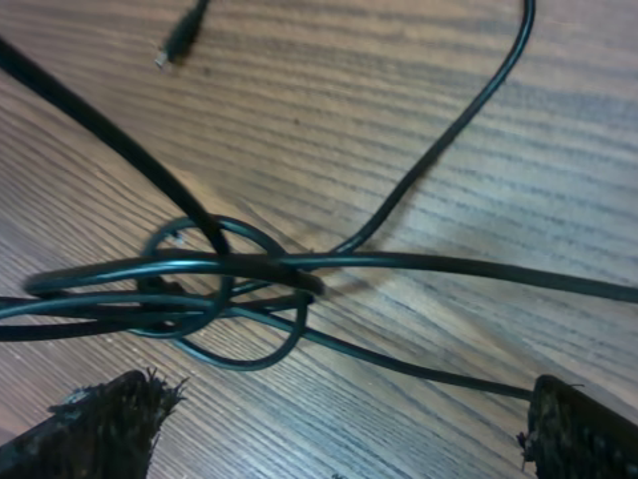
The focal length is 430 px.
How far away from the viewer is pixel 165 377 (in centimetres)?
22.1

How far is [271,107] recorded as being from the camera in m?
0.213

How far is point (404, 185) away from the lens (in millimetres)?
187

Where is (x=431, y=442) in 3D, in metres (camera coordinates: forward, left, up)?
(0.177, -0.047, -0.085)

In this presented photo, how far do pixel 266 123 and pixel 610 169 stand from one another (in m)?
0.153

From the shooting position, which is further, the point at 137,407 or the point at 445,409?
the point at 445,409

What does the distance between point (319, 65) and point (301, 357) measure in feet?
0.450

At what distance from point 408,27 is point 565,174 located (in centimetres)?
9.6

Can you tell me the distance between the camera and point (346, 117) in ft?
0.655

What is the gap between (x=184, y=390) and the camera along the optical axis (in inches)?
8.55

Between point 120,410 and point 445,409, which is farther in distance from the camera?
point 445,409

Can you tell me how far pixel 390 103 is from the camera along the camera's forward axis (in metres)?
0.194

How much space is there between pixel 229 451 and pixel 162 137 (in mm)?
161

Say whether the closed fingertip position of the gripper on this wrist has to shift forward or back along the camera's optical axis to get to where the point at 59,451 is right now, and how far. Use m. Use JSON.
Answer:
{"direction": "back", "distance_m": 0.031}

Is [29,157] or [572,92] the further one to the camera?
[29,157]

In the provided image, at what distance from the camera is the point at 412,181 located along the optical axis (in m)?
0.187

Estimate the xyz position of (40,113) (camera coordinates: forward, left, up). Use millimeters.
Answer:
(261, 162, 73)

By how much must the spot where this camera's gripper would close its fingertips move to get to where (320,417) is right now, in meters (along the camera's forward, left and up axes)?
(0.099, 0.005, -0.045)

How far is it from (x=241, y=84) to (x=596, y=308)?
19.0 cm

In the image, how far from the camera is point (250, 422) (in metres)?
0.204

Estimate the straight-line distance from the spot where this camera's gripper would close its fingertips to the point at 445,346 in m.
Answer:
0.096

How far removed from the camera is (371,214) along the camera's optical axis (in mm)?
193

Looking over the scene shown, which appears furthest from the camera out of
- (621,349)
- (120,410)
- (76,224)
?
(76,224)

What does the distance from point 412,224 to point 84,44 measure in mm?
215

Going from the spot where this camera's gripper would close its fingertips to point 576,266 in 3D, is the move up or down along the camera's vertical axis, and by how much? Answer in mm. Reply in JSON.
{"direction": "up", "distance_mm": 24}

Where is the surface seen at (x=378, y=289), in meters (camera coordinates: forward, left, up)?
(0.189, -0.026, -0.022)

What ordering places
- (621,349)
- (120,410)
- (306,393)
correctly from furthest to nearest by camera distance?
1. (306,393)
2. (621,349)
3. (120,410)
